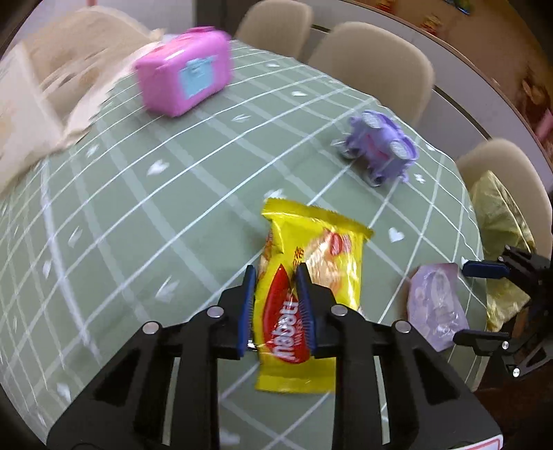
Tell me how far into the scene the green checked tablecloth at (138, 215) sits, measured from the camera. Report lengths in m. 0.137
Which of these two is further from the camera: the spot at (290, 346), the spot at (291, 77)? spot at (291, 77)
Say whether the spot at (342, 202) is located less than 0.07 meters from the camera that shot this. No.
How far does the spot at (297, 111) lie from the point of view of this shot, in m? 0.220
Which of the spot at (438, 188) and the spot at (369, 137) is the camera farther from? spot at (438, 188)
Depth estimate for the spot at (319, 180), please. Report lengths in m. 0.172
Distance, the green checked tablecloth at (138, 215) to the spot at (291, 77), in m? 0.283
